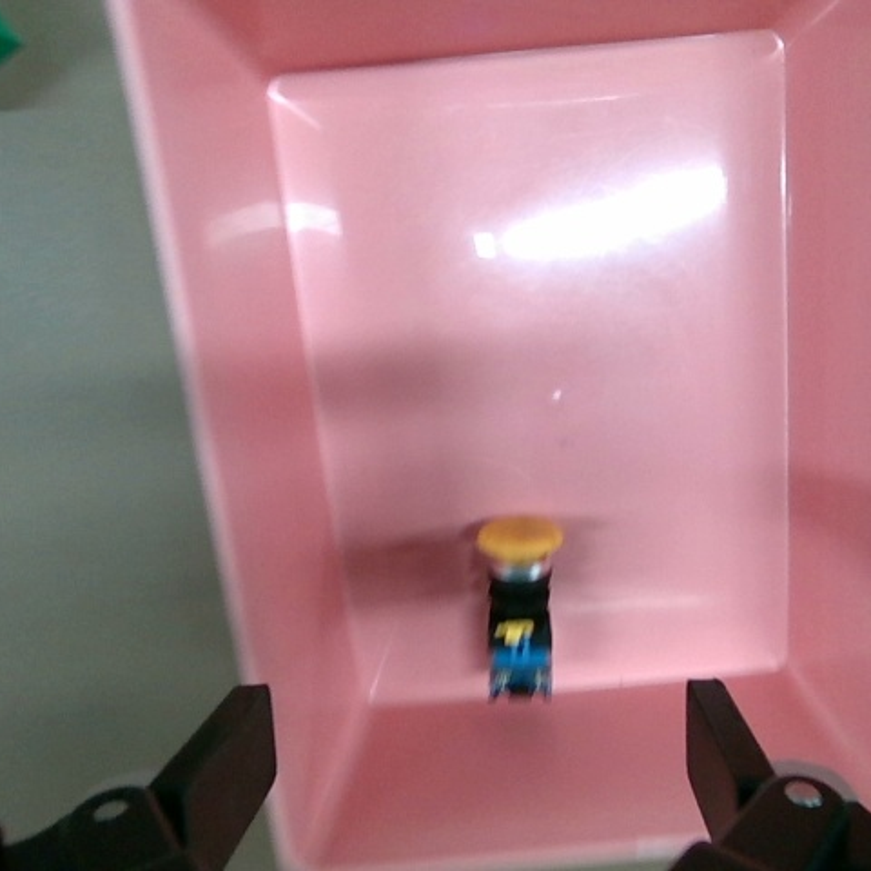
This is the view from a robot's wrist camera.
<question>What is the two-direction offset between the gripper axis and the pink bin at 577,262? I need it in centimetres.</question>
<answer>right by 3.5 centimetres, up by 12.0 centimetres</answer>
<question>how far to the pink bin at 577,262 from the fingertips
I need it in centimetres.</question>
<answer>around 20.5 centimetres</answer>
